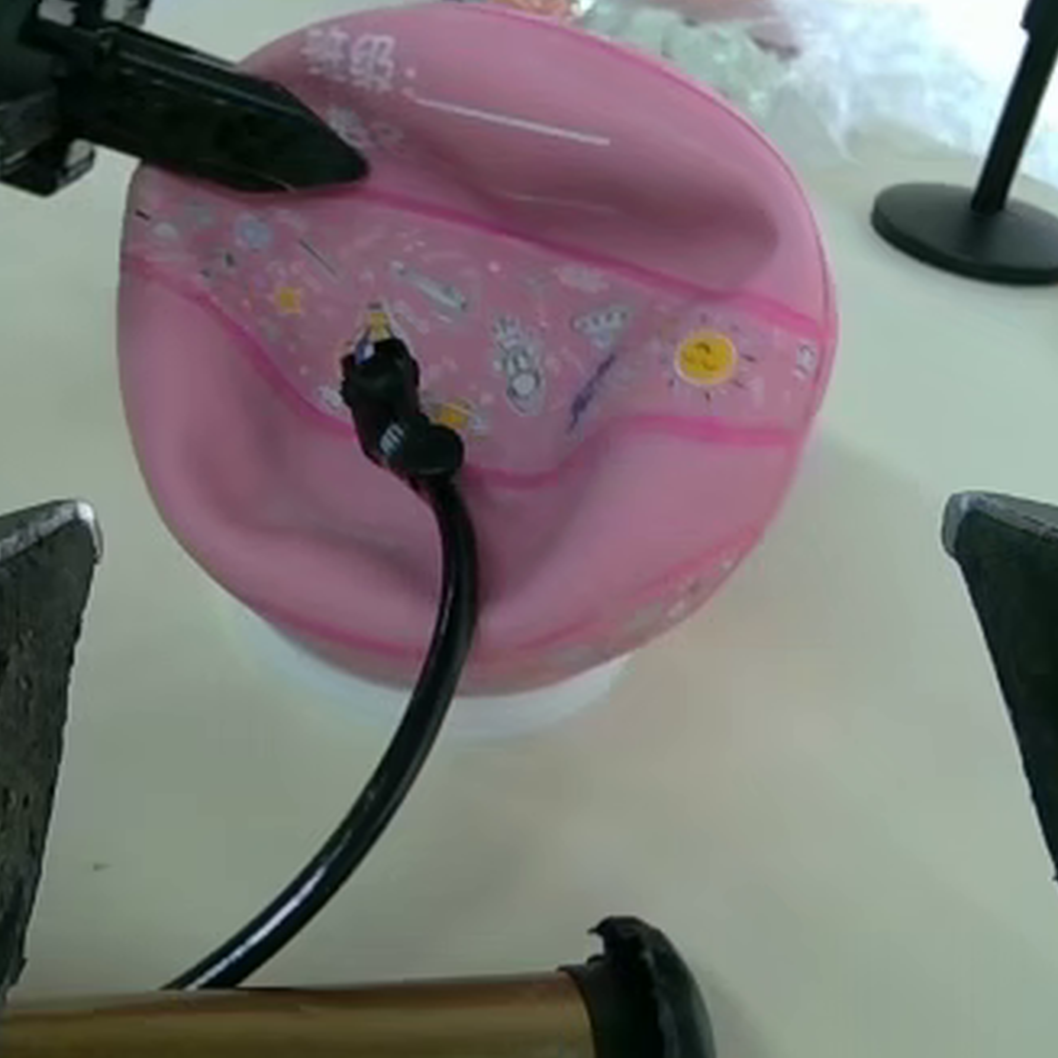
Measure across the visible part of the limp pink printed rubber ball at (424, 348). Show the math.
Actual size ≈ 17.1 cm
Edges: (120, 348), (833, 348)
Size in the image = 833 - 120 = 713 px
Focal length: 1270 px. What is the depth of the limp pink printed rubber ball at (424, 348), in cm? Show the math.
Depth = focal length · actual size / size in the image = 1270 · 17.1 / 713 = 30.5 cm
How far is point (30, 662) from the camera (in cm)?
8.5
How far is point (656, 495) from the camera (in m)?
0.263
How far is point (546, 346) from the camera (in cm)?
30.9
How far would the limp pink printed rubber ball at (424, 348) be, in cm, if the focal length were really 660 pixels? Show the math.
Depth = focal length · actual size / size in the image = 660 · 17.1 / 713 = 15.8 cm
